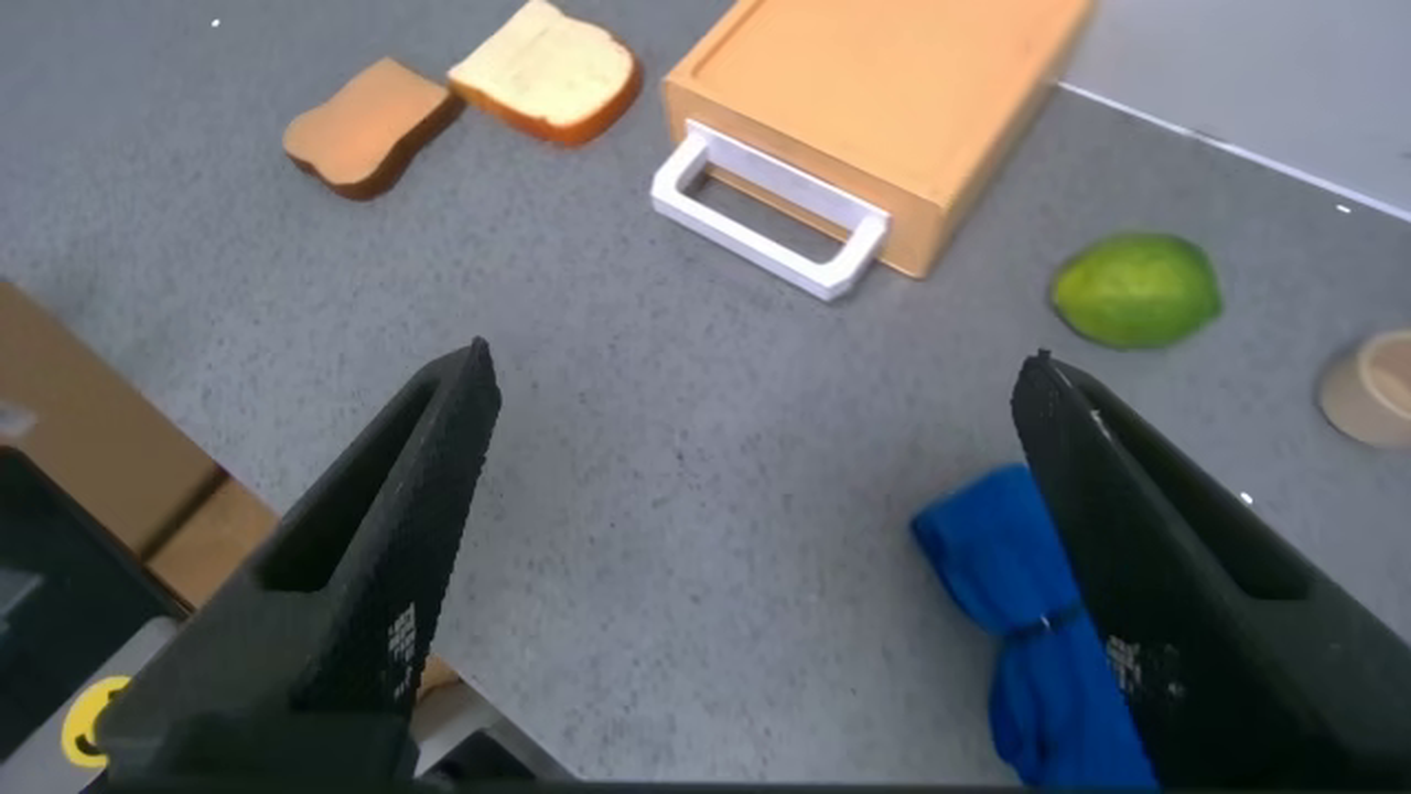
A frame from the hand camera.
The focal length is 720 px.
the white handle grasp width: 0.06 m.
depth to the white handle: 0.42 m.
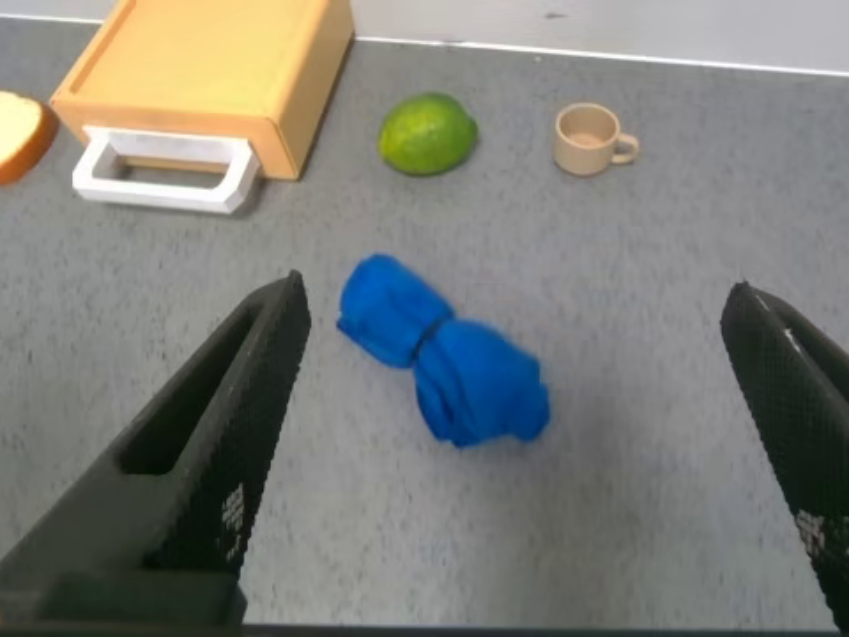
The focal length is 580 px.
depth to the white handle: 0.49 m.
